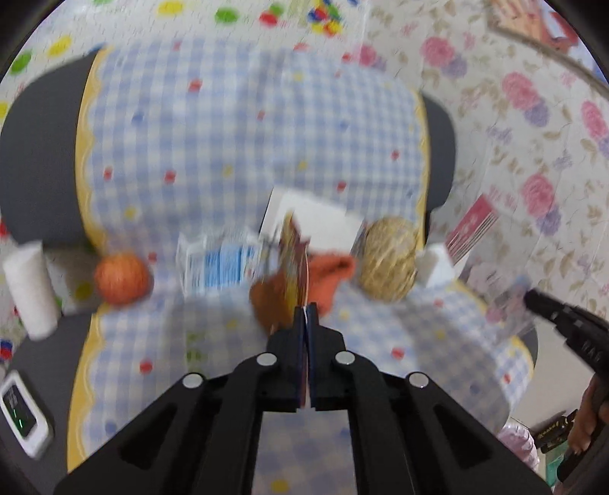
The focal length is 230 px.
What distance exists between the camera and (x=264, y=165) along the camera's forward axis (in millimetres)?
290

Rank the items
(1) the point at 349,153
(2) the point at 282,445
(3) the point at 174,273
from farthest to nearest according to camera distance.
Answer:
(1) the point at 349,153 > (3) the point at 174,273 > (2) the point at 282,445

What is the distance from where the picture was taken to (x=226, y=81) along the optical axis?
21.5 cm

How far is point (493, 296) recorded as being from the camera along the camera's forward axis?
17.5 cm

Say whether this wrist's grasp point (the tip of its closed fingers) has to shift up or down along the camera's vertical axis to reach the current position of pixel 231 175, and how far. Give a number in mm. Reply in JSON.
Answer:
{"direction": "up", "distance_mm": 135}

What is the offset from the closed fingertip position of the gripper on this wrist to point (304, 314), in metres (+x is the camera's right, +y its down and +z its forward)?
(0.001, -0.007, -0.019)

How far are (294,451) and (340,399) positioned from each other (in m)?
0.120

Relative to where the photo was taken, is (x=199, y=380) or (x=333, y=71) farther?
(x=333, y=71)

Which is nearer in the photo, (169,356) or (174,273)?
(169,356)

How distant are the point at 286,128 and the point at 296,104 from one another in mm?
39

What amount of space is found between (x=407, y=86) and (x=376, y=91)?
10.9 centimetres

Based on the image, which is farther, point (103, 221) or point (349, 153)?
point (349, 153)

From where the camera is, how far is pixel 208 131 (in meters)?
0.229

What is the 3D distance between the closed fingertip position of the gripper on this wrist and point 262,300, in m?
0.147

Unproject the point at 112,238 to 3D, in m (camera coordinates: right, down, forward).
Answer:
(-0.249, -0.025, 0.231)

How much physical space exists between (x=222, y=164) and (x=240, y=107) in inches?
2.99

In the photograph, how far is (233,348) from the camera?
209mm

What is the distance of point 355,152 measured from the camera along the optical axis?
1.109 feet

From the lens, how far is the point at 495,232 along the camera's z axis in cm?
46.9

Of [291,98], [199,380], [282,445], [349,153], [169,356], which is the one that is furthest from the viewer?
[349,153]

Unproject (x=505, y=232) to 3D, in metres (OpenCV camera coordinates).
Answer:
(0.532, -0.065, 0.447)

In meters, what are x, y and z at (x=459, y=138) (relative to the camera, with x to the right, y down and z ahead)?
(0.414, -0.316, 0.462)

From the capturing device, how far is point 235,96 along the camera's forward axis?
22.7cm

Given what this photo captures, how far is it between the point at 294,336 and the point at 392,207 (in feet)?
1.253

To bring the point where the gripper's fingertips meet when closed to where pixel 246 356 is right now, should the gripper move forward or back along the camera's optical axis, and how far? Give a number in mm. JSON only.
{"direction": "forward", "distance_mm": 73}

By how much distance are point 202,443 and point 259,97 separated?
0.329 metres

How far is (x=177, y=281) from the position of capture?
1.004 feet
